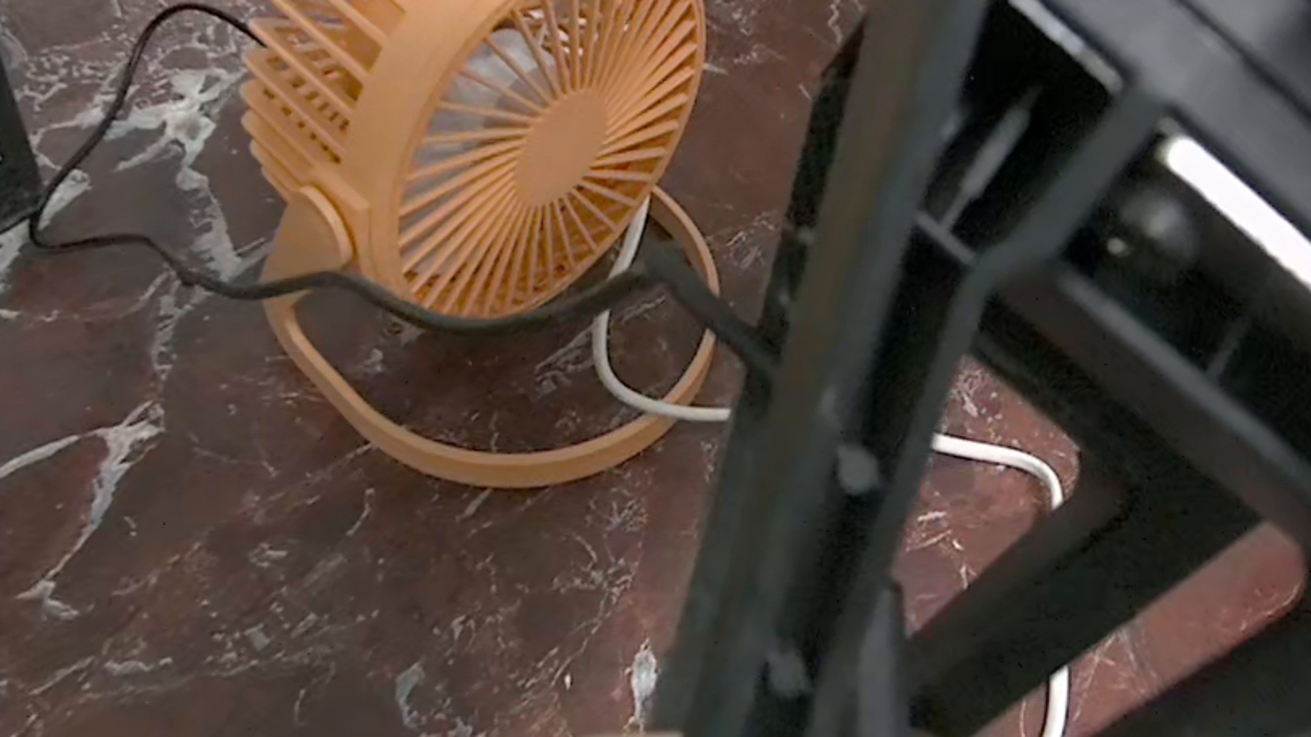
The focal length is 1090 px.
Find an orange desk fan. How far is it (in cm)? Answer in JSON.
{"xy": [479, 60], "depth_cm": 29.1}
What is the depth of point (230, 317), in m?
0.361
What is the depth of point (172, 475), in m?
0.322
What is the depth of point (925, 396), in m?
0.067
